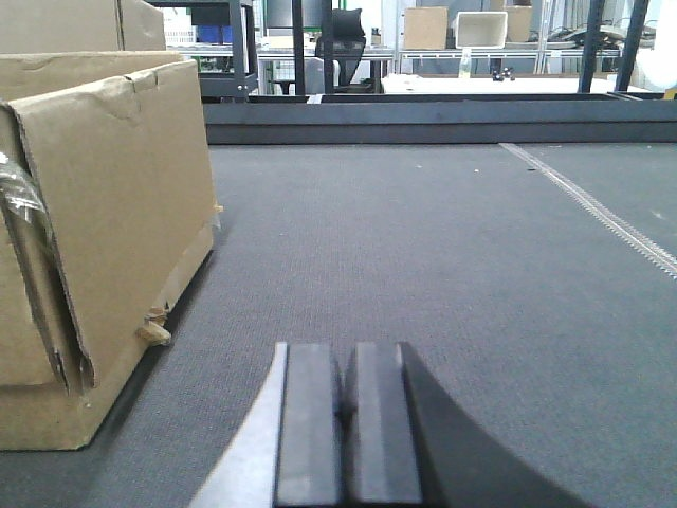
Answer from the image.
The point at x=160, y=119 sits 39.9 centimeters from the camera.
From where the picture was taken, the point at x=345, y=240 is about 57.7 centimeters away.
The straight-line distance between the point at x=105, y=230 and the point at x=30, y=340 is 7.3 centimeters.
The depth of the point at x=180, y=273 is 44.8 centimeters.
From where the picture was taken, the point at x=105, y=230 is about 30.4 centimeters away.
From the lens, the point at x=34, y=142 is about 23.8 centimeters away.
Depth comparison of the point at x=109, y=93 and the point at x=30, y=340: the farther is the point at x=109, y=93.
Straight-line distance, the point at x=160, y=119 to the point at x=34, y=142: 16.8 centimeters.
